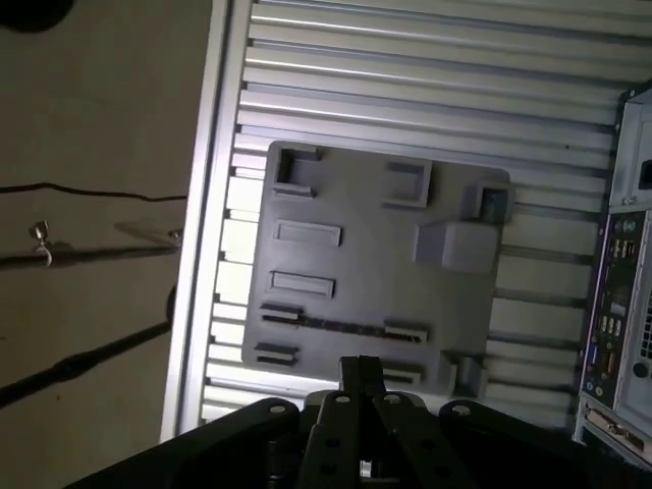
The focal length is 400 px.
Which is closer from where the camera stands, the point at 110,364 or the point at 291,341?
the point at 291,341

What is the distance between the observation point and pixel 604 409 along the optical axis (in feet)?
1.036

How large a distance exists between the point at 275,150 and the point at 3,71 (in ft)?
4.430

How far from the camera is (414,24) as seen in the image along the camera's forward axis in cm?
35.9

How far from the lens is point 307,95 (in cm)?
36.8

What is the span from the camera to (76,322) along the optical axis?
120.1 centimetres

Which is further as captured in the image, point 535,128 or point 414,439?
point 535,128

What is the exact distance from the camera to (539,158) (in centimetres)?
35.7

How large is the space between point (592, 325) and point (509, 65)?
23.9 cm

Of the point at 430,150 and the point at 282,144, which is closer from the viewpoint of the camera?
the point at 282,144

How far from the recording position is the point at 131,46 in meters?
1.169

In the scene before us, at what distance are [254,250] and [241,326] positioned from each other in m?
0.072

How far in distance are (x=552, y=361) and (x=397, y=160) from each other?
231 millimetres

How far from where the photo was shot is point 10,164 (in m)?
1.205

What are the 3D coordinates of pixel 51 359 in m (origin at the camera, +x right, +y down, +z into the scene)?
(-0.834, 0.334, 1.207)

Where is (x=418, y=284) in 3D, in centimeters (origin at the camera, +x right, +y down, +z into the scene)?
(8.2, 3.2, 35.9)

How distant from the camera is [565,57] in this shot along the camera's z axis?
353mm

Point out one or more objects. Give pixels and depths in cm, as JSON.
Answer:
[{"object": "counter", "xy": [409, 61], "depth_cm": 36.0}, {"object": "grey tray", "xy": [376, 219], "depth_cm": 35.8}, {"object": "memory stick", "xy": [341, 327], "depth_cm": 36.0}]
